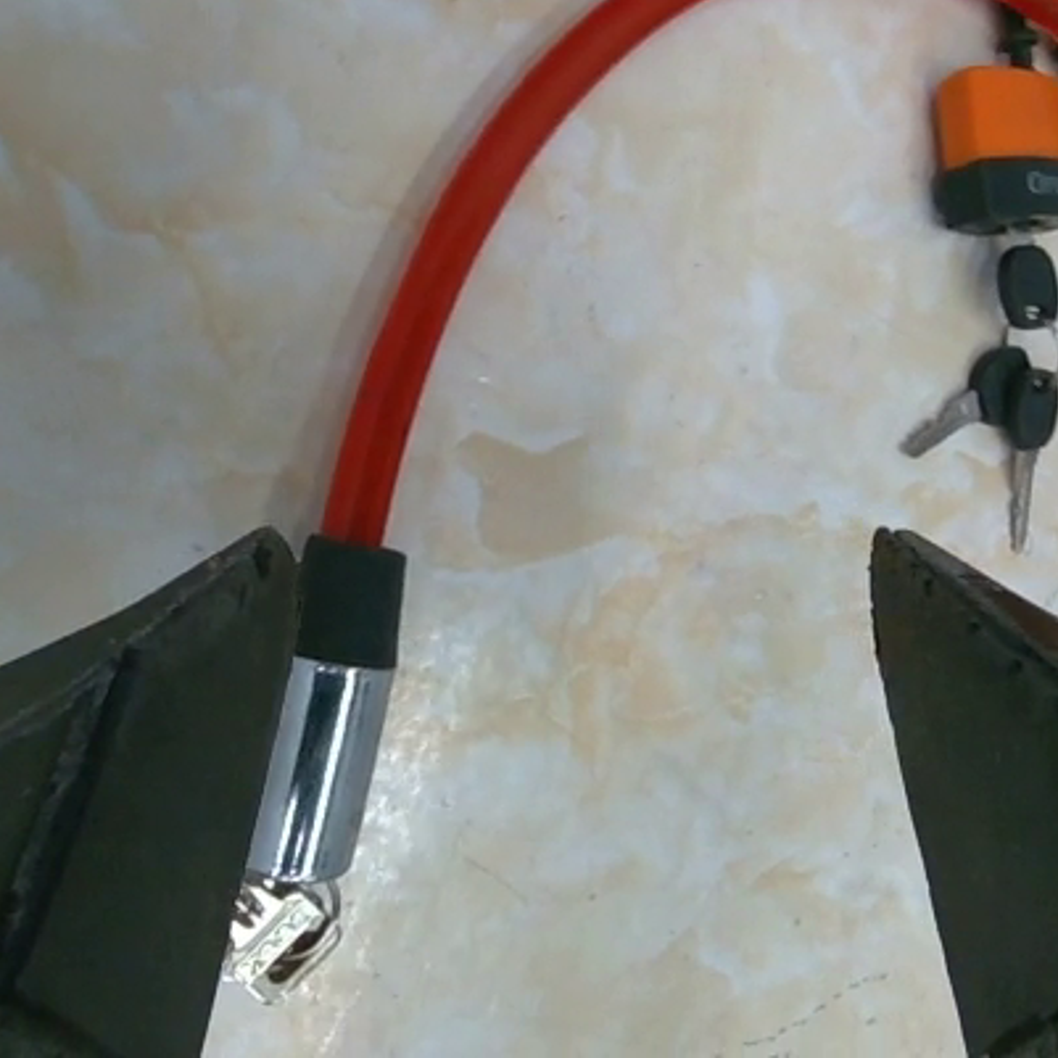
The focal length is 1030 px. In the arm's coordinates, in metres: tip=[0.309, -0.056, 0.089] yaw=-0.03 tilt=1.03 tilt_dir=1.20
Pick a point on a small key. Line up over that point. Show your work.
Small key: at (1032, 391)
Spot straight below the gripper: (413, 539)
Error right in the image ≈ 0.180 m
Error up in the image ≈ 0.039 m
Image right, in the arm's axes = (cos(yaw), sin(yaw)) = (cos(-0.03), sin(-0.03)) = (1.000, -0.030)
Image up, in the arm's axes = (-sin(yaw), cos(yaw)) = (0.030, 1.000)
Move = error right × image right + error up × image up = 0.180 × (1.000, -0.030) + 0.039 × (0.030, 1.000) = (0.181, 0.034) m
New position = tip + move = (0.309, -0.056) + (0.181, 0.034) = (0.490, -0.022) m
Length of the move = √(0.181² + 0.034²) = 0.184 m
Lined up already (within 0.02 m)? 0.184 ≥ 0.02, so no
